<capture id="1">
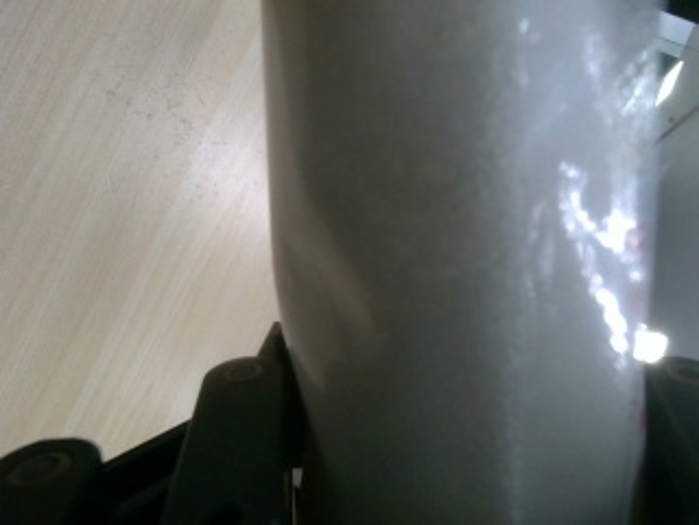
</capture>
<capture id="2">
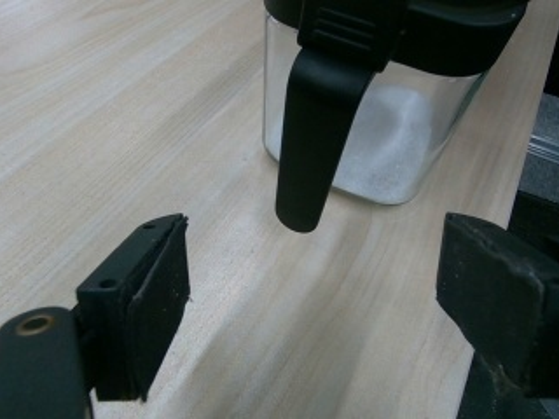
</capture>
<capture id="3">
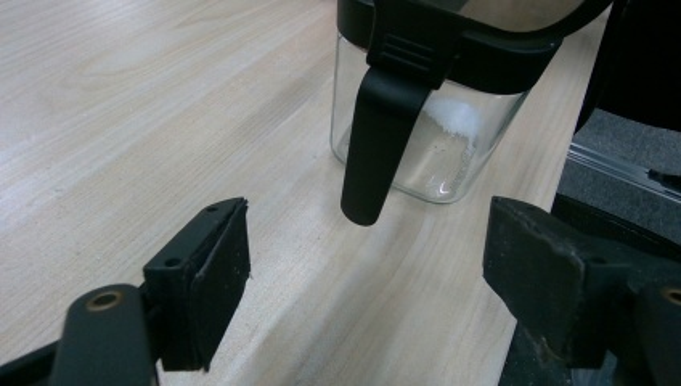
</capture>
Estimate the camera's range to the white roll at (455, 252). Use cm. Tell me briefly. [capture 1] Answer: 5.7 centimeters or so.
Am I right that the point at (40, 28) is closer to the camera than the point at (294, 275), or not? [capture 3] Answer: no
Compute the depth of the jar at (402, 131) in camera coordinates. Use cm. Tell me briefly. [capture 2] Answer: That's 12.8 centimeters.
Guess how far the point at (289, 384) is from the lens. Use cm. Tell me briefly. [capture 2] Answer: Looks like 11.9 centimeters.
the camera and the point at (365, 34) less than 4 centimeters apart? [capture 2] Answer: no
